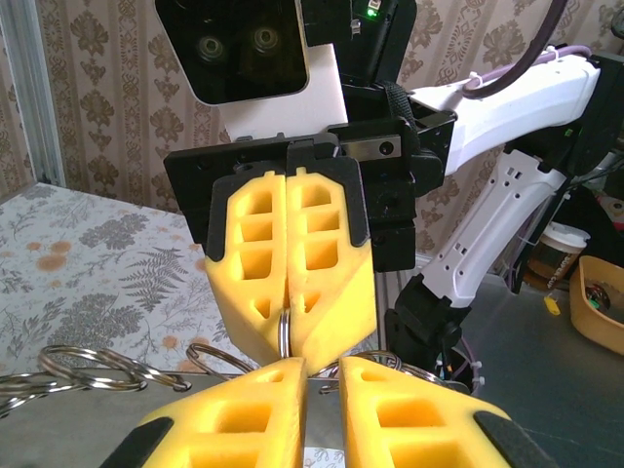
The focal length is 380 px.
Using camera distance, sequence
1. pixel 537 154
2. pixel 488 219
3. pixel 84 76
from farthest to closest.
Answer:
pixel 84 76 > pixel 488 219 > pixel 537 154

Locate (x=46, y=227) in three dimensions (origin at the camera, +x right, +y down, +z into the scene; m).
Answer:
(-0.473, -0.012, 0.661)

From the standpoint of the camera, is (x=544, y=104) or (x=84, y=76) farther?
(x=84, y=76)

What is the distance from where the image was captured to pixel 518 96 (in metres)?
0.310

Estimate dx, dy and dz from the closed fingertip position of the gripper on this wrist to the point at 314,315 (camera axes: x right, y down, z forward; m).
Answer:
(-0.002, -0.013, 0.006)

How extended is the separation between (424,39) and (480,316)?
500 millimetres

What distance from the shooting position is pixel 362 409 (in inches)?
2.68

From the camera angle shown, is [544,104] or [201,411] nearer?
[201,411]

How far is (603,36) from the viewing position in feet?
2.026

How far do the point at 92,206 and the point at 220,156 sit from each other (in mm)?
716

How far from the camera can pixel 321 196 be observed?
0.128m

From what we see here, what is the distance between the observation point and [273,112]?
0.505 feet

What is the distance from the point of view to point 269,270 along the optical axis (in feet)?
0.377

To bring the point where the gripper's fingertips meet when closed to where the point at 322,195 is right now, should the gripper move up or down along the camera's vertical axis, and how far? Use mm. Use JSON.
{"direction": "up", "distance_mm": 47}

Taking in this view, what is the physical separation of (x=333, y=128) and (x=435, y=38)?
1.908 feet

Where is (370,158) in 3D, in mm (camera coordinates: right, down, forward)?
(23, -32, 161)

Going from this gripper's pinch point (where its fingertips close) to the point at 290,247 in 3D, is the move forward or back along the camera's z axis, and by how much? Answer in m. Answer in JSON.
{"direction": "forward", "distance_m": 0.020}

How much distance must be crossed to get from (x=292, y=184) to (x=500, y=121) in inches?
10.11

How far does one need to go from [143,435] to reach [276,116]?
0.125 meters

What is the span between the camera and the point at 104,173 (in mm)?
824

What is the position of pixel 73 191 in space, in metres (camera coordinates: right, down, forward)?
(-0.494, -0.088, 0.769)

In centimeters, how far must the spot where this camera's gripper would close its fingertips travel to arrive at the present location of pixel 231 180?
7.3

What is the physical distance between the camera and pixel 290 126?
0.160m

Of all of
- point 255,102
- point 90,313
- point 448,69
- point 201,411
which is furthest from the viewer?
point 448,69

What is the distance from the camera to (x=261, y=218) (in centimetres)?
12.1

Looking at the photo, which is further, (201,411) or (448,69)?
(448,69)
